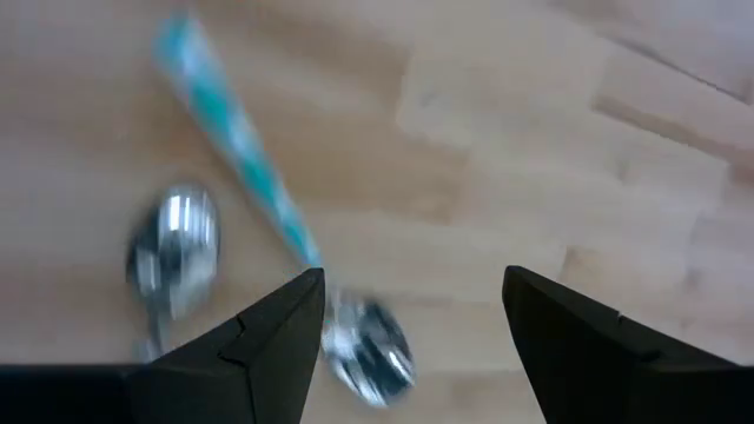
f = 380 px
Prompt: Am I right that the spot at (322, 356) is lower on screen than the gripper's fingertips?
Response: Yes

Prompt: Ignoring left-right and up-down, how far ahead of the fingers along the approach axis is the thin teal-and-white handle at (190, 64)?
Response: 71 millimeters

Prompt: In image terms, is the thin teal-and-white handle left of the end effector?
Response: Yes

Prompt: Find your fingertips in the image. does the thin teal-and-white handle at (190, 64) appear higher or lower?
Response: Higher

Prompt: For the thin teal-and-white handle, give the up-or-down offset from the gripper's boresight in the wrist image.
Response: 61 millimeters up

